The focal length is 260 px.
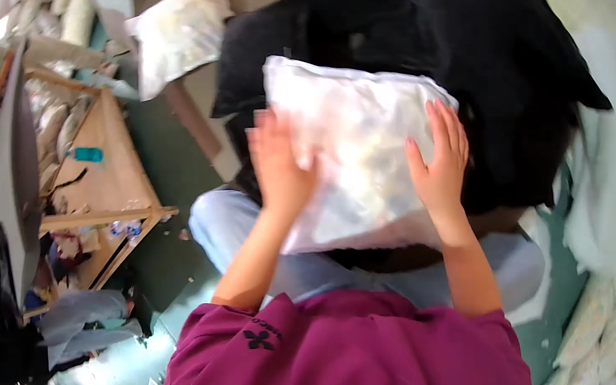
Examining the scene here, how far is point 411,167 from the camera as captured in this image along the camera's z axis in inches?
13.17

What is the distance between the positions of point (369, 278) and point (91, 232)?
1.37m

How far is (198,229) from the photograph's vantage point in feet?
1.72

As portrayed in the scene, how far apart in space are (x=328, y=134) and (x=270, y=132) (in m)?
0.09

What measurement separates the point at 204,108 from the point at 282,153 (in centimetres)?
48.0

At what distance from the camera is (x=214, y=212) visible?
508mm

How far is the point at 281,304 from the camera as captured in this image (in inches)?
14.55

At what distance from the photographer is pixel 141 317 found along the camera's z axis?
1.20 meters

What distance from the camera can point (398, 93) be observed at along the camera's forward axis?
40.8cm

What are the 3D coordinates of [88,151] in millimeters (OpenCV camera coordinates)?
(-1133, -227, 959)

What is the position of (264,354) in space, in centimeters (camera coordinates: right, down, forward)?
(-4.3, 17.9, 24.0)

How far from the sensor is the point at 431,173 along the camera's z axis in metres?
0.32

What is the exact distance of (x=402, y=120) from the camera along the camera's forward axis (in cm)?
38.9

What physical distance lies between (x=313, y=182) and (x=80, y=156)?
1297 millimetres

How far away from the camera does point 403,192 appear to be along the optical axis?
0.40 m

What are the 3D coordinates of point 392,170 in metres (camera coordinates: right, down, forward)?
(0.133, -0.035, 0.389)
